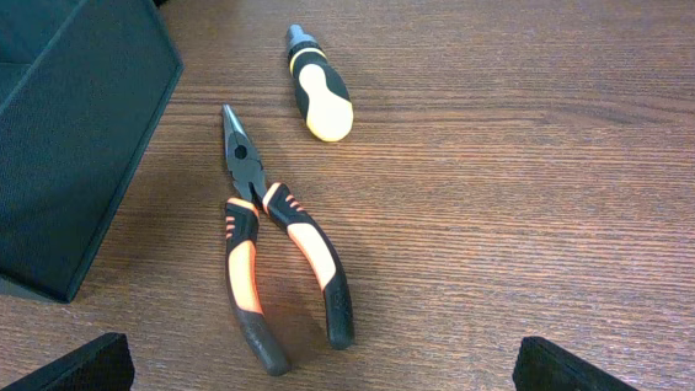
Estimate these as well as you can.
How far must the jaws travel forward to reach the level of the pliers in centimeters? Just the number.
11.8
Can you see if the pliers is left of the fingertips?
Yes.
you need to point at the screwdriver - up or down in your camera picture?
up
